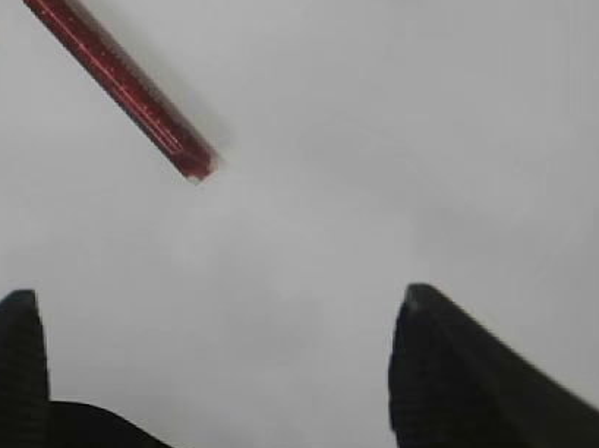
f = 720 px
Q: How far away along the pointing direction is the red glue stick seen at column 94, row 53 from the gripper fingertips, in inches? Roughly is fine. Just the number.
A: 7
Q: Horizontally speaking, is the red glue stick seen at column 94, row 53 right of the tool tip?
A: nope
